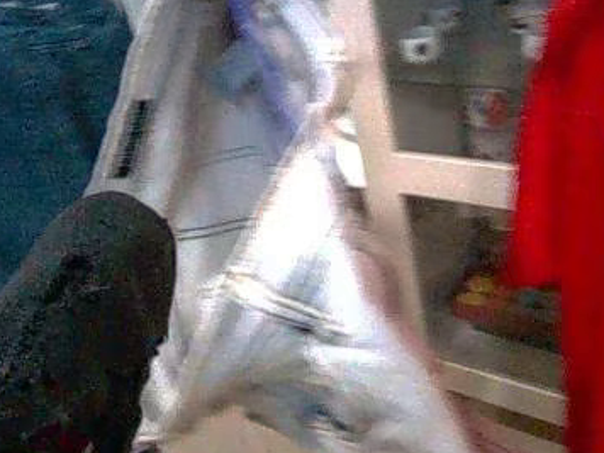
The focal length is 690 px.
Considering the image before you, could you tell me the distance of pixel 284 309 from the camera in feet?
0.881

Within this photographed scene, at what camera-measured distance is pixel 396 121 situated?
885 millimetres

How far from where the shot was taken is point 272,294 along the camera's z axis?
26.8cm

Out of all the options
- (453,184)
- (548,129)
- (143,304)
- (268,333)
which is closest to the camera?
(143,304)

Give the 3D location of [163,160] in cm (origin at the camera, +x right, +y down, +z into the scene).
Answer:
(-9.3, -4.5, 46.9)

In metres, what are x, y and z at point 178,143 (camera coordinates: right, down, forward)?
(-0.084, -0.058, 0.475)

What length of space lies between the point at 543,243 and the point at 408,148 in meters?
0.505

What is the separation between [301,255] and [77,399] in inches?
7.68

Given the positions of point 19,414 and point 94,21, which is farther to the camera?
point 94,21

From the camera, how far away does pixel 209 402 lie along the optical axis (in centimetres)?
31.3

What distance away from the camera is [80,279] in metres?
0.078

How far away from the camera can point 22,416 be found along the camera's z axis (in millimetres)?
66

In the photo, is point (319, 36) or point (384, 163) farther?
point (384, 163)

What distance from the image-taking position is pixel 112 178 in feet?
1.453

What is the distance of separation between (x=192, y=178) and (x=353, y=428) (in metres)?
0.263

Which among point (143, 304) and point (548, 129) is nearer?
point (143, 304)

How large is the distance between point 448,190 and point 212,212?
0.447m

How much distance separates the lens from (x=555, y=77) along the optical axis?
1.183 ft

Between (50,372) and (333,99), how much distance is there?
256 mm

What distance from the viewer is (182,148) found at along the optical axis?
47.9 cm

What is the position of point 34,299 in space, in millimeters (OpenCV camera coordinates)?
(-28, 7, 74)

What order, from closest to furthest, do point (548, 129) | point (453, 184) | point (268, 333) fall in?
point (268, 333) → point (548, 129) → point (453, 184)

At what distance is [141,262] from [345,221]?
7.87 inches
